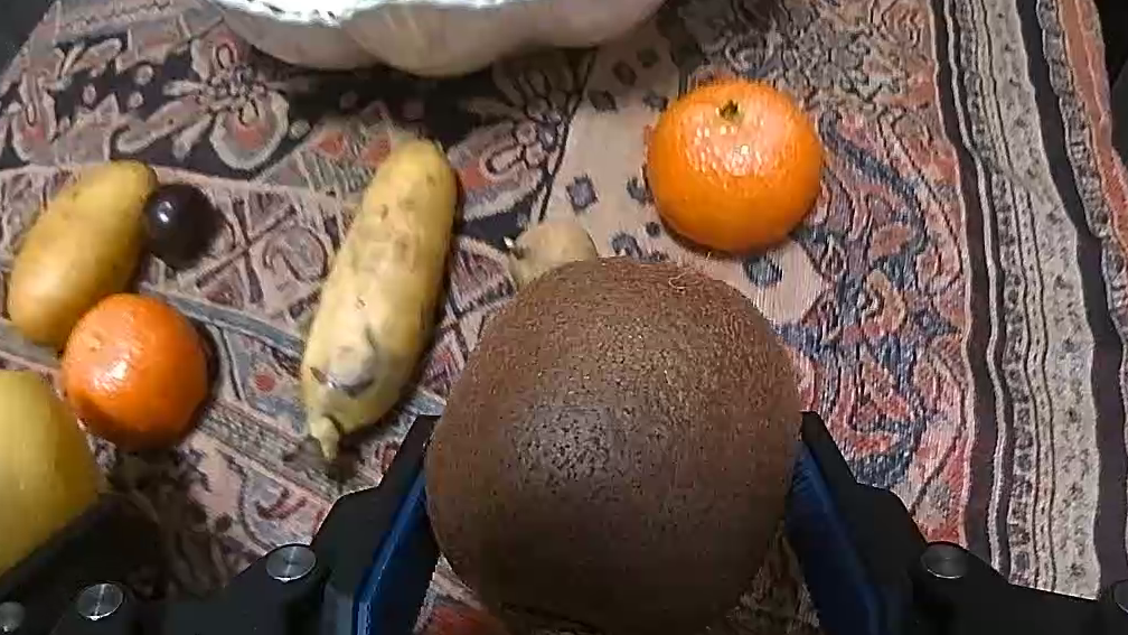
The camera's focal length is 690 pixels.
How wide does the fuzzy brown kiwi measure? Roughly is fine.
2 inches

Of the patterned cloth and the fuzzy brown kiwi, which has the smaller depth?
the fuzzy brown kiwi

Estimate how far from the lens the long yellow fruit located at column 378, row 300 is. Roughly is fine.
7 inches

